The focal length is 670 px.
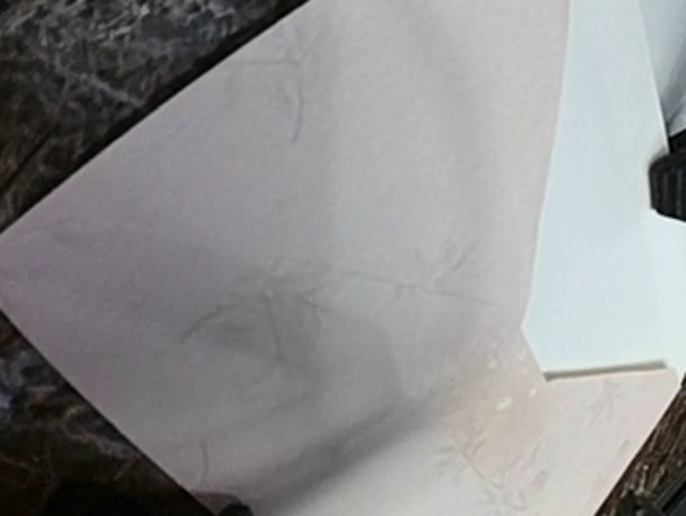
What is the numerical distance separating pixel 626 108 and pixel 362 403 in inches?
3.31

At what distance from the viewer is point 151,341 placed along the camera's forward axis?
8.5 cm

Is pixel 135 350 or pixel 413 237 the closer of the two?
pixel 135 350

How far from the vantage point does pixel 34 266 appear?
7.4 cm

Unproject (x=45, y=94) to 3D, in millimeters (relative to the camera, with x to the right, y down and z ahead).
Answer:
(-34, -18, 70)

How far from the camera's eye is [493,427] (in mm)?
130

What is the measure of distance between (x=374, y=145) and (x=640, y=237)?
0.09m

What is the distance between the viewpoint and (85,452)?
83 mm

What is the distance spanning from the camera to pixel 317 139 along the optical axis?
0.09 meters

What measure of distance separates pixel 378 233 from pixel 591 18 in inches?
2.51

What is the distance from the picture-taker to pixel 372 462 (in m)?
0.11

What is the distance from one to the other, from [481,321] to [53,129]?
8.0 cm

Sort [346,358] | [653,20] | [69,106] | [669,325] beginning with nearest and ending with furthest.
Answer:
[69,106], [346,358], [653,20], [669,325]

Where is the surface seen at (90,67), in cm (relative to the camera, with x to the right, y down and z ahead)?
(-3.0, -2.1, 7.2)

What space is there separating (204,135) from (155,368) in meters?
0.03

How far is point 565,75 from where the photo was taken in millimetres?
118

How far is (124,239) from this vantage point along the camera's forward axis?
0.08 m

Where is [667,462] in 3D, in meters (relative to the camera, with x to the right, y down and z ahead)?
(0.110, 0.074, 0.207)

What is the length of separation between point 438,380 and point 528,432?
36 mm

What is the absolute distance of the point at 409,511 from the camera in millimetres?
122

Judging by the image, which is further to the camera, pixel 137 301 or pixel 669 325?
pixel 669 325

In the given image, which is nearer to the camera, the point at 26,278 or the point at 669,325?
the point at 26,278

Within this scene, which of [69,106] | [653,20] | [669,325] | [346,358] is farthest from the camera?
[669,325]
